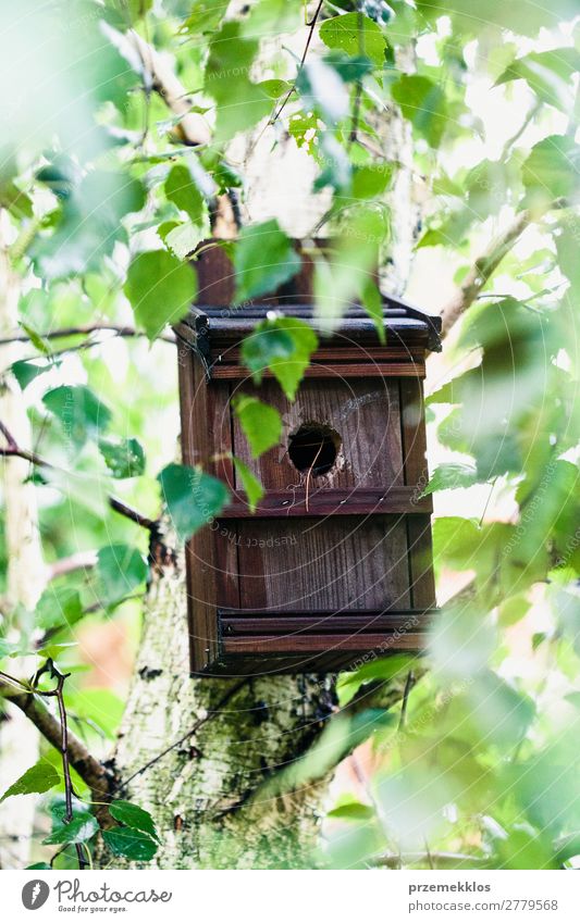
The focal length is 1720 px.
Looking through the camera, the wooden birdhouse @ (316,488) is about 1.120m away.
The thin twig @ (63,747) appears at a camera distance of 1.074m.
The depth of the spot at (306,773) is 1.205m.
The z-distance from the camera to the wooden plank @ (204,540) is 1.110m.
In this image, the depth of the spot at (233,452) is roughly 1.120m.
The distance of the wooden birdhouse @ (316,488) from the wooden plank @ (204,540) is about 0.080m.
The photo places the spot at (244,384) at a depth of 1.117m.
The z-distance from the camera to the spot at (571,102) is 1.123m.
